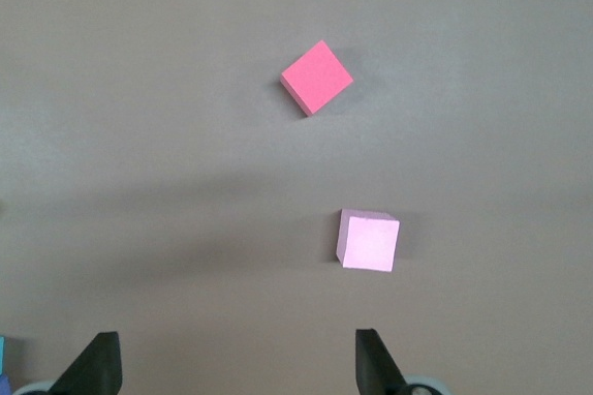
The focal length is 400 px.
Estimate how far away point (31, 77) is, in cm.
52.6
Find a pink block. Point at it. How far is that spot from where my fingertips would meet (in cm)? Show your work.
Where the fingertips would meet: at (239, 335), depth ≈ 16.4 cm
Pink block: at (317, 77), depth ≈ 45.5 cm
Ahead = object depth - fingertip depth = 45.5 - 16.4 = 29.1 cm
Right of the fingertips ≈ 7.0 cm
Down from the fingertips ≈ -18.8 cm
Total distance = √(ahead² + right² + down²) = √(29.1² + 7.0² + (-18.8)²) = 35.3 cm
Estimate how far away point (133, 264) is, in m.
0.55
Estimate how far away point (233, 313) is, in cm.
55.6
